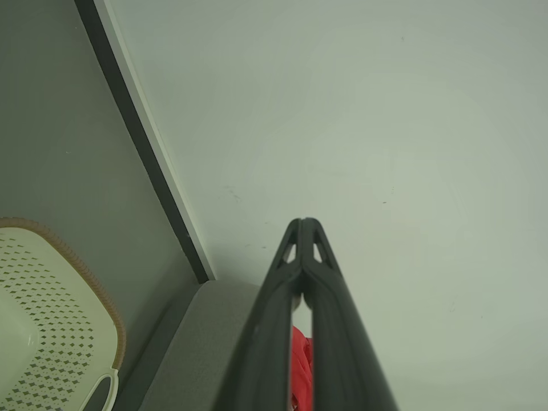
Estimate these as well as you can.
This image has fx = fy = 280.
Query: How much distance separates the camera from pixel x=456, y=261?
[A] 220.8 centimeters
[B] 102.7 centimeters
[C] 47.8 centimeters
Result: [C]
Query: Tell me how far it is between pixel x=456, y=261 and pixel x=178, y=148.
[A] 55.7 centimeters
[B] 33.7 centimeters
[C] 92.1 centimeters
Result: [A]
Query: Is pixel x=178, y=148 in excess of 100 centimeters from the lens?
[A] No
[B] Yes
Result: [A]
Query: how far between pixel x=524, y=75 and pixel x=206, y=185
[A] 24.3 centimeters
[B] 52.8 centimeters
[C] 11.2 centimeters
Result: [B]
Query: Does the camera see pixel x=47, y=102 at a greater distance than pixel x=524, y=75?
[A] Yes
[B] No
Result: [A]
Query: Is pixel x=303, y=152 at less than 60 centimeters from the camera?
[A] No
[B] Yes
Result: [B]
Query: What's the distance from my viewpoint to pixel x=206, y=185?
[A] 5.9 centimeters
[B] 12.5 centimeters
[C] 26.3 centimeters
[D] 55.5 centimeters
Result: [D]
